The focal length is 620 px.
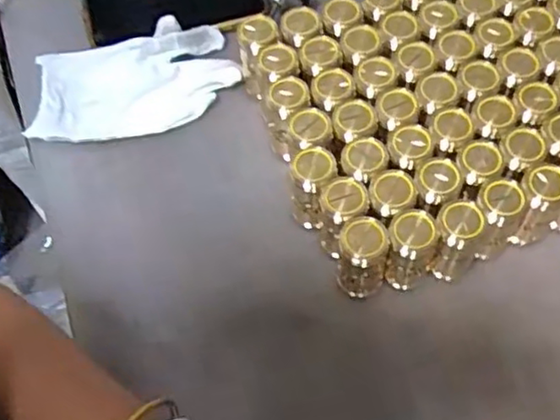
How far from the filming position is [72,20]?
1.937 ft

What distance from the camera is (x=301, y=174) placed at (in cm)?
42.1

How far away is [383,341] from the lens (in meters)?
0.417

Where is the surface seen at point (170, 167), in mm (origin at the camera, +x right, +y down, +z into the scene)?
(-84, -32, 496)

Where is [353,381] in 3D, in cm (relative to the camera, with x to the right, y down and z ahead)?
(4.9, 11.4, 40.4)

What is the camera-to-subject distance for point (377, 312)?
0.427 meters

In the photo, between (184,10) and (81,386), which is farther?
(184,10)

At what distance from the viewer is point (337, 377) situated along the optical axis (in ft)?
1.332

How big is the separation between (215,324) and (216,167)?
129 mm

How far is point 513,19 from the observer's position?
474mm

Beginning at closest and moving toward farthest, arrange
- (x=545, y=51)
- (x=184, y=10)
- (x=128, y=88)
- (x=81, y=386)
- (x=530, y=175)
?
(x=81, y=386) < (x=530, y=175) < (x=545, y=51) < (x=128, y=88) < (x=184, y=10)

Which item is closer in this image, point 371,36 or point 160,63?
point 371,36

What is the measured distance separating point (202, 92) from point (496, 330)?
0.293 m

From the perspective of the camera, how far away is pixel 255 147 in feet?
1.650

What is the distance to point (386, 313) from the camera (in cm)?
42.6

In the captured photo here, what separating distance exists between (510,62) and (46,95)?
0.355 meters

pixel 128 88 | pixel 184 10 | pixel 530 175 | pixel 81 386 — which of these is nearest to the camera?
pixel 81 386

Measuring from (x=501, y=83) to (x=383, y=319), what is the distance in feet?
0.621

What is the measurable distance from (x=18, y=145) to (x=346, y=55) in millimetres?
546

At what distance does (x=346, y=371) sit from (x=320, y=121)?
0.562 feet

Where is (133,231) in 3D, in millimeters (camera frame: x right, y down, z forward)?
(-108, 17, 474)

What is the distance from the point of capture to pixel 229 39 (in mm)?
551

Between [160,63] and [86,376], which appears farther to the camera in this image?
[160,63]
